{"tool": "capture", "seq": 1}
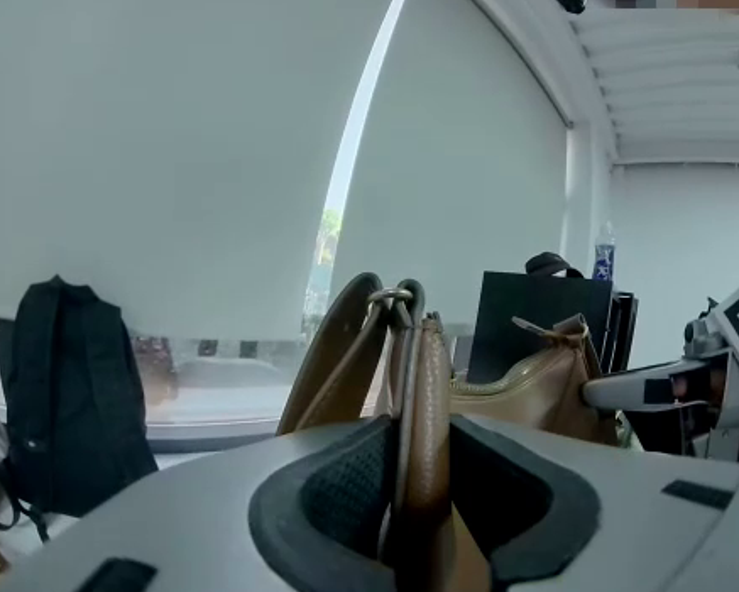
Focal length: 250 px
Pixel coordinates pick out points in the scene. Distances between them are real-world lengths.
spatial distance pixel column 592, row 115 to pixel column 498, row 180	166.7 centimeters
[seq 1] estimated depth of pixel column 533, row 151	124.0 centimeters
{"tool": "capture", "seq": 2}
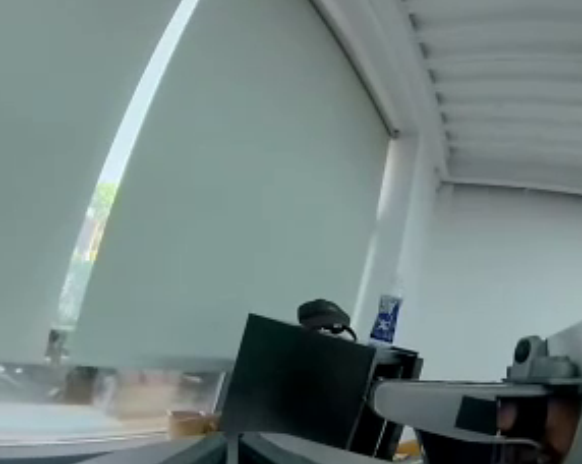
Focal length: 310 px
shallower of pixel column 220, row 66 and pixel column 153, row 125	pixel column 153, row 125
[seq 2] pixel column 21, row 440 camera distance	57.4 centimeters
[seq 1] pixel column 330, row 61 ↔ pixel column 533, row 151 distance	131.6 centimeters
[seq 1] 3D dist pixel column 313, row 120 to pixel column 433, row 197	48.1 centimeters
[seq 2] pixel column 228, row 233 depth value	106.8 centimeters
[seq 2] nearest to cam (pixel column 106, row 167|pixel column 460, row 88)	pixel column 106, row 167
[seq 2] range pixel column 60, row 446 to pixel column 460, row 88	310.1 centimeters
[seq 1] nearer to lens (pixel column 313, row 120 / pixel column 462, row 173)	pixel column 313, row 120
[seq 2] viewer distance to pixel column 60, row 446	64.7 centimeters
